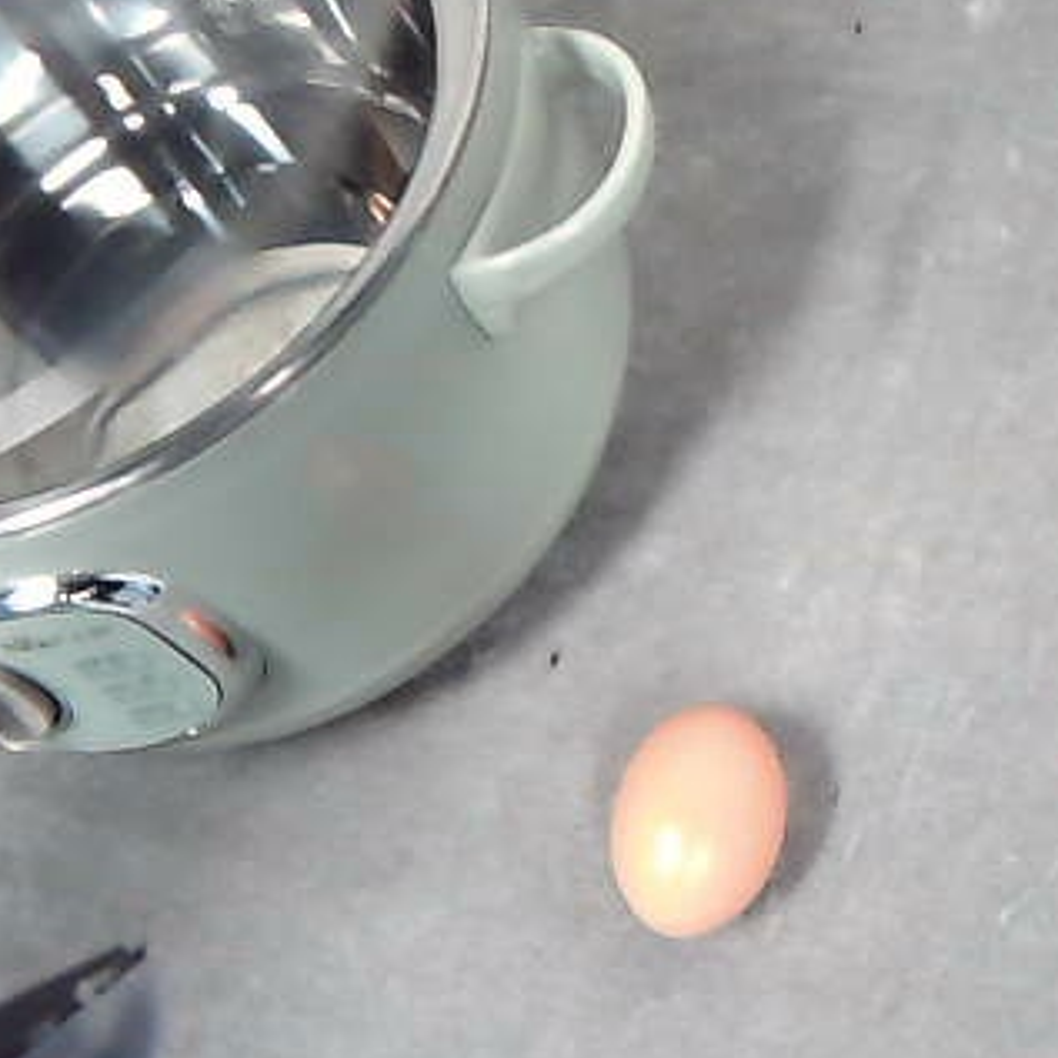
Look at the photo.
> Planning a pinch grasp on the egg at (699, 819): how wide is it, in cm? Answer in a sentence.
The real-world width of the egg at (699, 819) is close to 4.4 centimeters.
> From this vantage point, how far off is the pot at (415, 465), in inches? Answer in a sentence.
The camera is separated from the pot at (415, 465) by 13.9 inches.
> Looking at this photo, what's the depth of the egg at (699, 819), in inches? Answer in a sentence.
The distance from the camera to the egg at (699, 819) is 14.2 inches.
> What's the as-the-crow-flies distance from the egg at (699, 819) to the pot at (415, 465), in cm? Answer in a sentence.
Measured point to point, the egg at (699, 819) and the pot at (415, 465) are 10.7 centimeters apart.
